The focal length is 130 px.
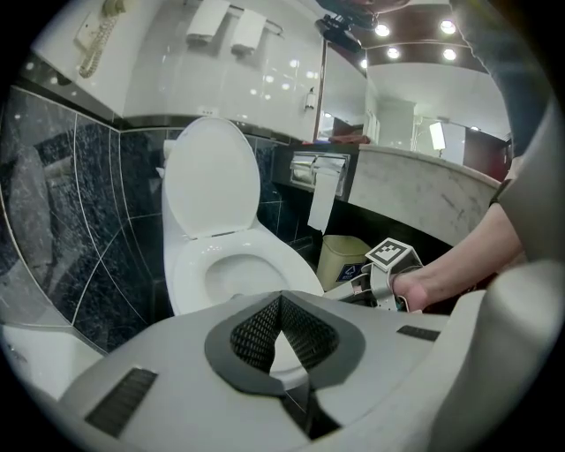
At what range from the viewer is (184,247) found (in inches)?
14.47

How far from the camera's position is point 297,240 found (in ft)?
4.217

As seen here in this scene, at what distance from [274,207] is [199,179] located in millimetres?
603

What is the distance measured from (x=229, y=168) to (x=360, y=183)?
0.491m

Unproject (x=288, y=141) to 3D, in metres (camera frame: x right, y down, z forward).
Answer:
(0.055, -0.550, 0.808)

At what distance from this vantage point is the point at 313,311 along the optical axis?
0.240 feet

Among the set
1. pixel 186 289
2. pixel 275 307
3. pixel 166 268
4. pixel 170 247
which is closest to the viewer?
pixel 275 307

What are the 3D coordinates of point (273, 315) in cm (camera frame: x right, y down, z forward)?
(-0.5, 7.0, 9.1)

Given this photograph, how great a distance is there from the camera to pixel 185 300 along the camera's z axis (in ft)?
0.720

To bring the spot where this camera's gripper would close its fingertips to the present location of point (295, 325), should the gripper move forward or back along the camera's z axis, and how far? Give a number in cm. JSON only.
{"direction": "back", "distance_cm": 2.7}

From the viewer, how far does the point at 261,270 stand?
465 mm

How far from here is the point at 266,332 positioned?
0.266ft

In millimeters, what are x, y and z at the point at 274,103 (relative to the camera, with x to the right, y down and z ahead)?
(-35, -723, 640)

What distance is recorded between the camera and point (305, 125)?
2.716 ft

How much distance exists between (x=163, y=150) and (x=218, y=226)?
1.309 ft

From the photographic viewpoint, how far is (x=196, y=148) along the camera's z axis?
0.379m

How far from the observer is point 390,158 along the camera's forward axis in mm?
329

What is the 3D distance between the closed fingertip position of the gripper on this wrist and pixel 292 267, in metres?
0.304

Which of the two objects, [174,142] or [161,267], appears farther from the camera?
[161,267]

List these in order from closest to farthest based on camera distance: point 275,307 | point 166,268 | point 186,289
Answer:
point 275,307 < point 186,289 < point 166,268

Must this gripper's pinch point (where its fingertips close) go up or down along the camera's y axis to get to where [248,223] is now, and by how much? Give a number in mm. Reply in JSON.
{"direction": "up", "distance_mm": 54}

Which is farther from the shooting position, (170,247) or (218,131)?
(218,131)

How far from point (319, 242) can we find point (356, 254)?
0.670 m

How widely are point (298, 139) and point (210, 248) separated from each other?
88.6cm

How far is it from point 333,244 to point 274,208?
47.5 cm

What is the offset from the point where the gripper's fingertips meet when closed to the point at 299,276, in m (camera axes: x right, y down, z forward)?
(0.050, 0.102, 0.265)

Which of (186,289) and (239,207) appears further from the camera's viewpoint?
(239,207)
